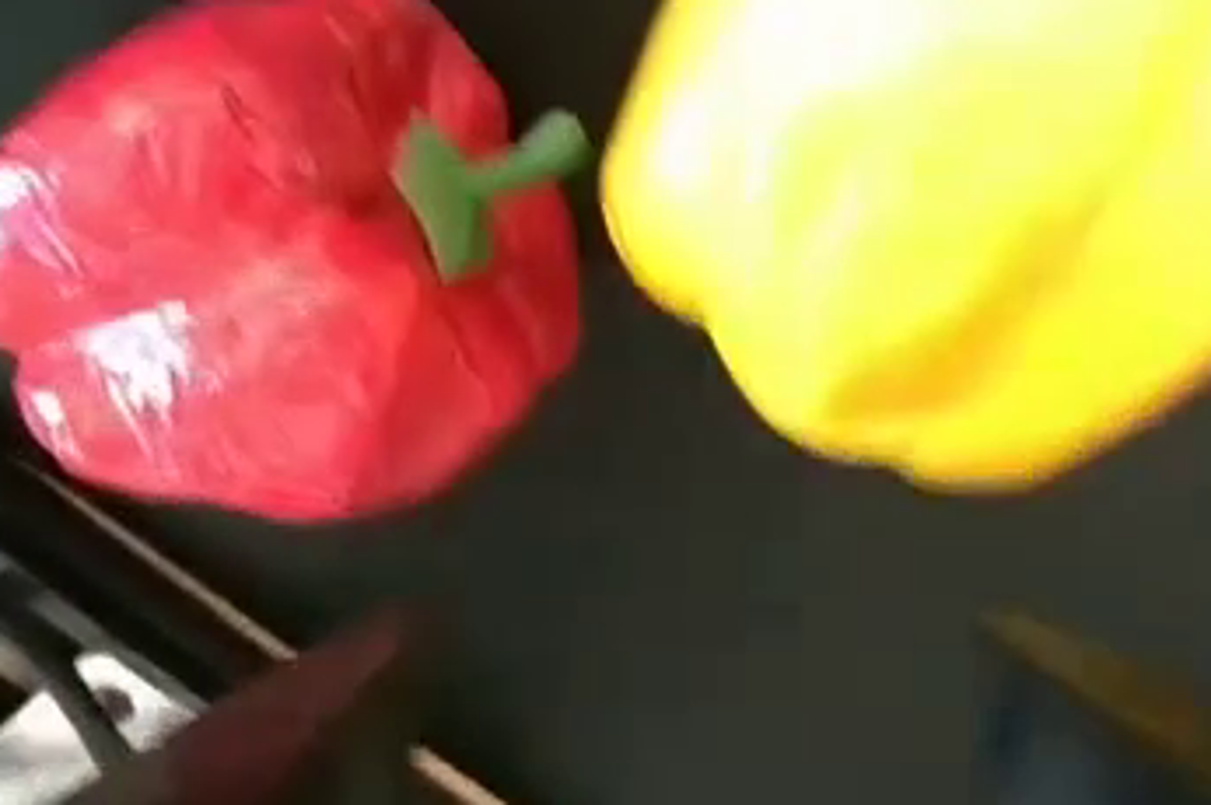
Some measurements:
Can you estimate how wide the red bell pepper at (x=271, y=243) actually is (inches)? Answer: 3 in
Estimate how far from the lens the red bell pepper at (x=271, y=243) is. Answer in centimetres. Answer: 13 cm
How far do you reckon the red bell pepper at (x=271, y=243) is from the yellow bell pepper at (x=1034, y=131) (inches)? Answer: 3 in
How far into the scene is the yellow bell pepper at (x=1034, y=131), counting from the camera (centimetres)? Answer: 11 cm
